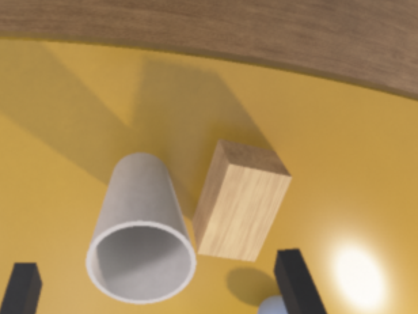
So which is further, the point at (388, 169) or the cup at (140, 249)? The point at (388, 169)
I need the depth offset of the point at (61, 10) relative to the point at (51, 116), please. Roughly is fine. About 79 cm
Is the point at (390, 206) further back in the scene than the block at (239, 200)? Yes
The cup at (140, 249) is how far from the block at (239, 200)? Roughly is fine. About 8 cm
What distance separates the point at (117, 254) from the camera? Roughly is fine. About 28 cm
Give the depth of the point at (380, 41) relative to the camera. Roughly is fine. About 128 cm
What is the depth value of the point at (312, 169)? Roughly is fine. About 36 cm
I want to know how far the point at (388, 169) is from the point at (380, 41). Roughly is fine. About 107 cm
